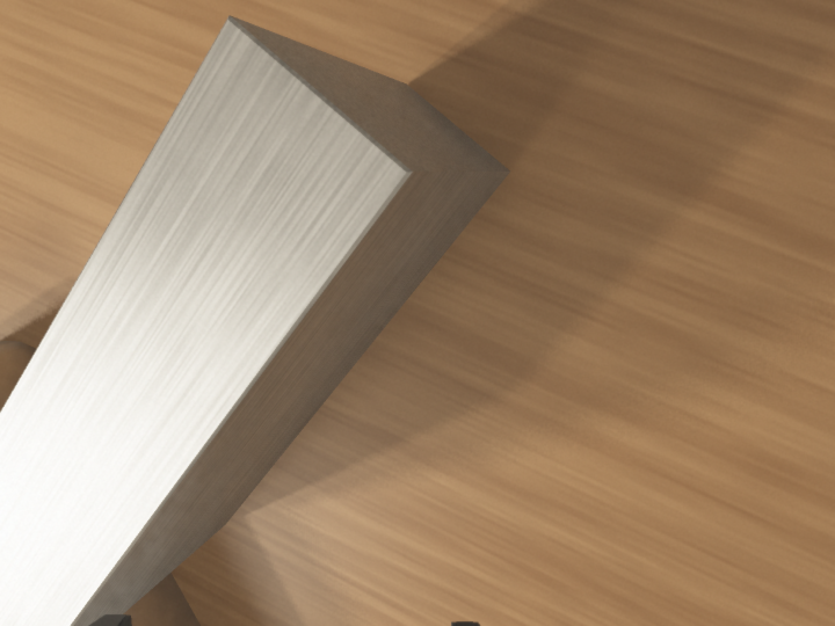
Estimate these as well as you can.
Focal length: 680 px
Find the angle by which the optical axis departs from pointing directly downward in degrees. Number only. 21
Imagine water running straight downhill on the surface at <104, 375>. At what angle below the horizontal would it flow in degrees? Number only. 0
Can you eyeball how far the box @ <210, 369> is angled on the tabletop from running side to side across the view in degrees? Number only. 51
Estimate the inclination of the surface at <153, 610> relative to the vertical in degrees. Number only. 0
